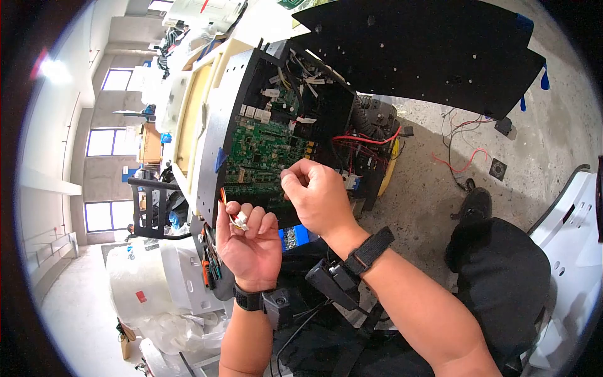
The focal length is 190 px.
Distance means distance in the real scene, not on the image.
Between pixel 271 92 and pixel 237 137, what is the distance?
108 mm

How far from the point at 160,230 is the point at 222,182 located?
75.8 centimetres

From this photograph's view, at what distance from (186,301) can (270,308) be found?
3.050ft

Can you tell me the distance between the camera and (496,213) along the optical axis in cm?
42.4

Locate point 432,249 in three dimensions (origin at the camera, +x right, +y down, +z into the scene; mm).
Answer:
(418, 183, 585)

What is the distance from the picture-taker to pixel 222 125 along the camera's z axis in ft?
0.741

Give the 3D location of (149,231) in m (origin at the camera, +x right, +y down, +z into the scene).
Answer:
(-0.773, 0.154, 0.650)

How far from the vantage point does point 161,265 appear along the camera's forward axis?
732 mm

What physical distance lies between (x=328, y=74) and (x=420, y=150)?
0.452 meters

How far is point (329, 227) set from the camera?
21.5 cm

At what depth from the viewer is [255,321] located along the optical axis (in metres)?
0.233

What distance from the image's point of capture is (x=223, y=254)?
21.6 cm

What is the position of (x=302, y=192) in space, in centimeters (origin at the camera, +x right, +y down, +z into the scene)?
(-1.4, -0.6, 21.7)

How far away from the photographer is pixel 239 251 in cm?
22.0

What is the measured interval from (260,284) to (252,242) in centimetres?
6.0

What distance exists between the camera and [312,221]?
21.5 centimetres

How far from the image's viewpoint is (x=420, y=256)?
24.11 inches

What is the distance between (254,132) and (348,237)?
220 mm
